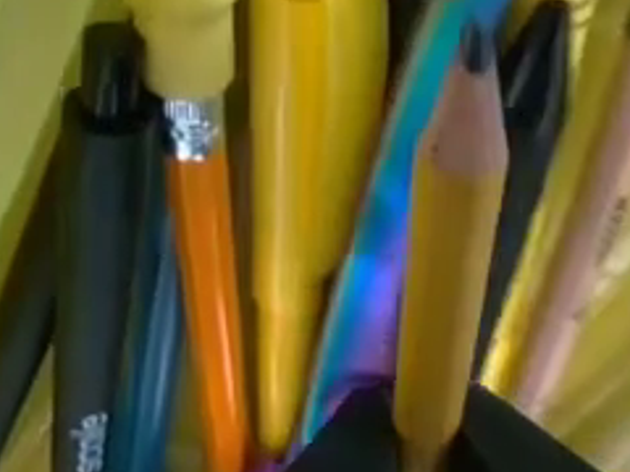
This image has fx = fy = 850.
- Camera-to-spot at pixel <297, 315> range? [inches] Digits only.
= 4.5
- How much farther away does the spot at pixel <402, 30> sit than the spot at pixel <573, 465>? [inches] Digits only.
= 1.0
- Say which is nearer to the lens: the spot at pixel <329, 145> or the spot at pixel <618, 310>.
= spot at pixel <329, 145>
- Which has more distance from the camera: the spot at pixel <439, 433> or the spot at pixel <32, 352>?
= spot at pixel <32, 352>
